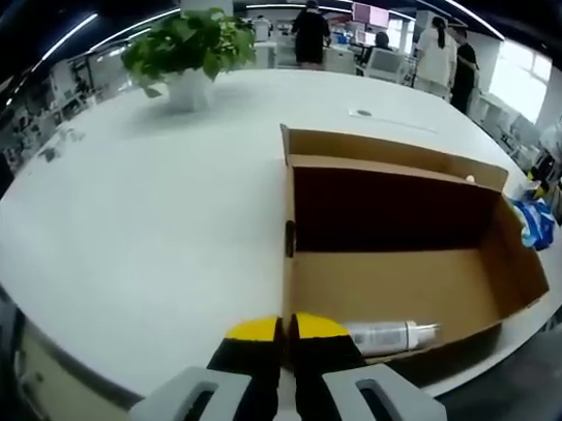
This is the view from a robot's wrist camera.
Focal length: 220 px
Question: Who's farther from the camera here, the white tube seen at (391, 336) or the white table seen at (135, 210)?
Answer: the white table

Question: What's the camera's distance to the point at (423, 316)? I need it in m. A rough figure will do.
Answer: approximately 0.17 m

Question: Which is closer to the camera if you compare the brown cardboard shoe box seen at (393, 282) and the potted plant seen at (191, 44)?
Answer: the brown cardboard shoe box

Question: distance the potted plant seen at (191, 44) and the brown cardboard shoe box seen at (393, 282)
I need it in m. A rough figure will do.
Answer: approximately 0.59 m

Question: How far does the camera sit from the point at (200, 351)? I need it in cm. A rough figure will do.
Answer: approximately 16 cm

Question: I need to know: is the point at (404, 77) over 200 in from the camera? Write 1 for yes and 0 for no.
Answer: 0

